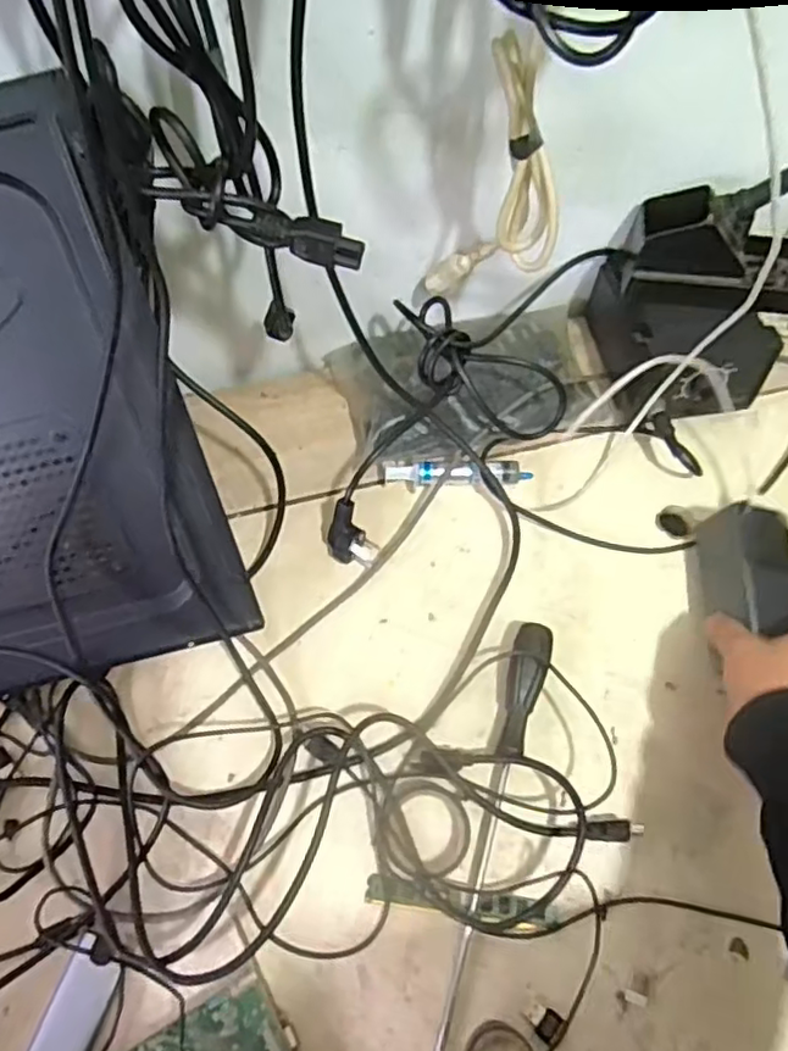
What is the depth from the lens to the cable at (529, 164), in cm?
51.5
